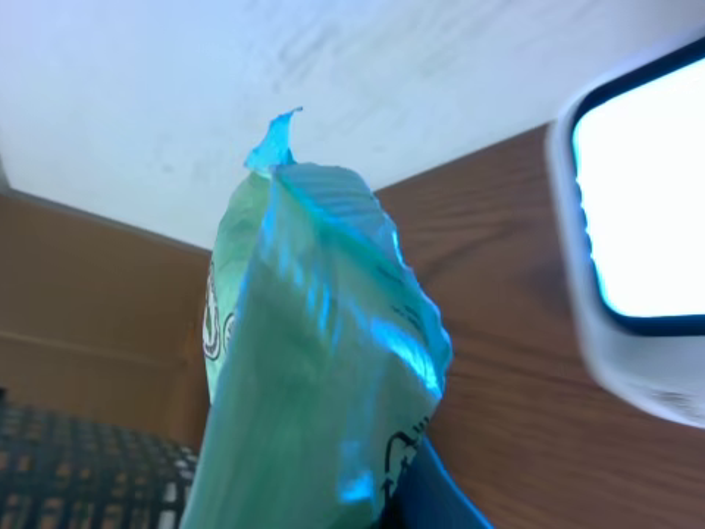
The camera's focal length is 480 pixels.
The surface at x=503, y=137 has a depth from the camera of 13.0 inches.
A straight line from the surface at x=667, y=250 to the surface at x=450, y=69 would be 6.5 inches long.
Straight-line distance, the surface at x=503, y=137 to the surface at x=94, y=404: 28.6 inches.
Of the surface at x=13, y=41 and the surface at x=94, y=404, the one in front from the camera's view is the surface at x=13, y=41.
Of the pair the surface at x=15, y=212 and the surface at x=623, y=282, the one farther out is the surface at x=15, y=212.
